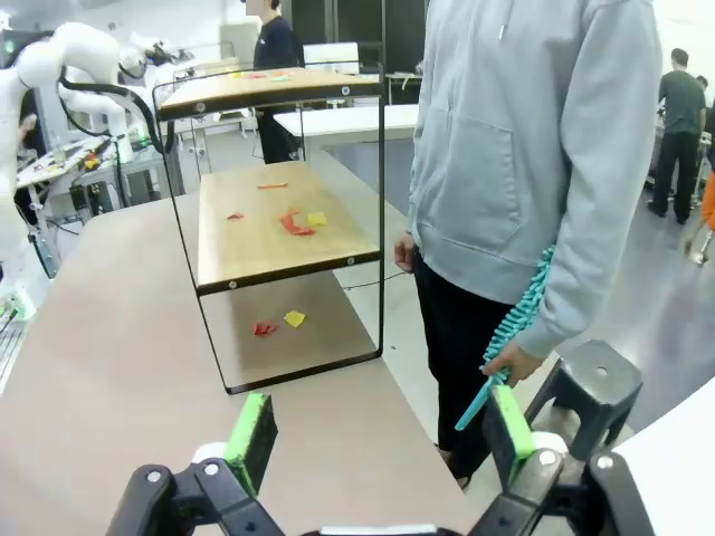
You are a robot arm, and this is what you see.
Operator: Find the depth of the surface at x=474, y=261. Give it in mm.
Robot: 613 mm
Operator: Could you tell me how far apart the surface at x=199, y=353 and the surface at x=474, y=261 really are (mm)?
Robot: 433 mm
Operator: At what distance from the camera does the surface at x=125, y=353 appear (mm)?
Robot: 563 mm
